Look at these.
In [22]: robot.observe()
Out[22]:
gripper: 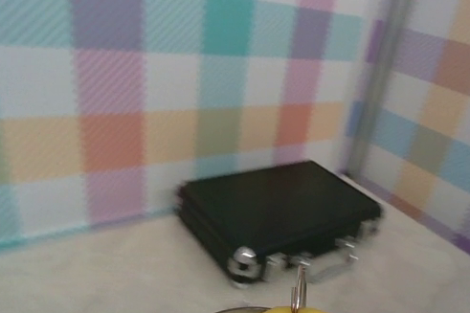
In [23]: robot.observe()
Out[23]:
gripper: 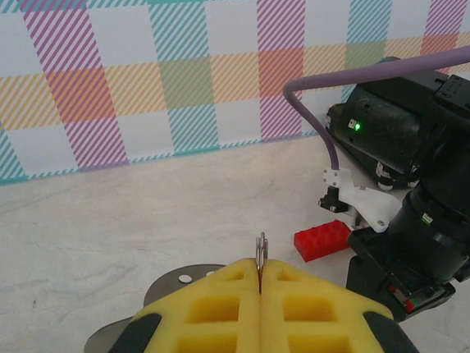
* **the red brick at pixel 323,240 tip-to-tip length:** 7.0 cm
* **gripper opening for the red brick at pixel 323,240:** 3.5 cm
